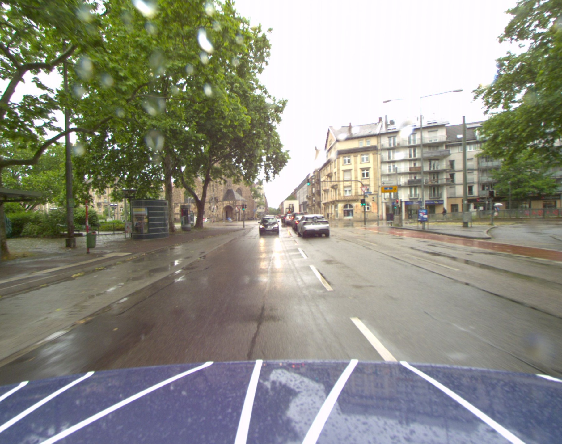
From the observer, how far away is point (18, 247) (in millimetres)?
15982

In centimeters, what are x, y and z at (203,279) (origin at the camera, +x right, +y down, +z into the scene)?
(-229, 167, 808)

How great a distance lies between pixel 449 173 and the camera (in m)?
61.8

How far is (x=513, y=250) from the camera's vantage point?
1191 centimetres

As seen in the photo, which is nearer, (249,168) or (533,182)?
(249,168)

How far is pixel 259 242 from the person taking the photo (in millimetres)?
18058

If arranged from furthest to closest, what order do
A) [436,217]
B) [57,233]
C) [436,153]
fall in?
[436,153]
[436,217]
[57,233]

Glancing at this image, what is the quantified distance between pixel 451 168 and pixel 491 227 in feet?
123

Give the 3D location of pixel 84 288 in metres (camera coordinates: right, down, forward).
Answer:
(-5.36, 1.79, 7.23)

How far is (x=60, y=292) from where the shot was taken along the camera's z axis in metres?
6.83

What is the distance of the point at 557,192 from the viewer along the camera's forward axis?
50523 mm

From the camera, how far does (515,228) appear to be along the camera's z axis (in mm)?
23814

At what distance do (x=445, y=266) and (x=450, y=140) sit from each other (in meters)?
58.8

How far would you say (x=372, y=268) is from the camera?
8.64 metres

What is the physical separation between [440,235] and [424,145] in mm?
48526

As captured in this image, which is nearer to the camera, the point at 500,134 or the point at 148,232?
the point at 148,232

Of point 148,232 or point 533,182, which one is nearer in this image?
point 148,232

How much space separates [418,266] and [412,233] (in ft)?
46.8

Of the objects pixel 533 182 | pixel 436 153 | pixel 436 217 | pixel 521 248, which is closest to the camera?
pixel 521 248

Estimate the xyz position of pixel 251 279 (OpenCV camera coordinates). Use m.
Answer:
(-0.87, 1.57, 7.72)

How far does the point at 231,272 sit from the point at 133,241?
12220 millimetres

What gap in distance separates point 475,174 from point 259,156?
1983 inches

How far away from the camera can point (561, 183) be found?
55.2 meters
